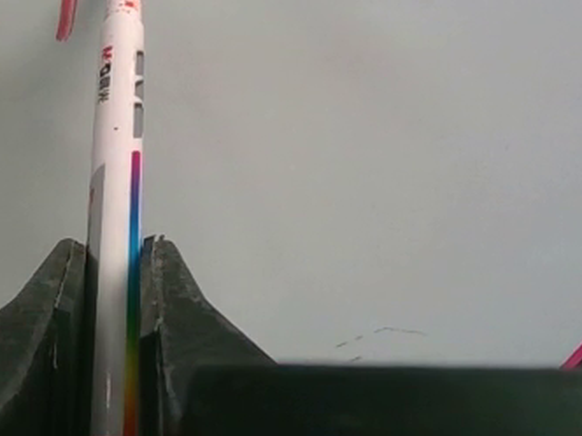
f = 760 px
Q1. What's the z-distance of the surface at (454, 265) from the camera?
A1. 30.1 centimetres

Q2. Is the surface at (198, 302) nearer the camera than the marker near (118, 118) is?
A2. Yes

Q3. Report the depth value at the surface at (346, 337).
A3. 31.5 centimetres

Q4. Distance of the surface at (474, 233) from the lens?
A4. 29.0 centimetres

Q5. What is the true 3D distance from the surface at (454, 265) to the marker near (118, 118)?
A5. 18.3 centimetres

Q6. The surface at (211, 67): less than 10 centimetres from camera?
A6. No

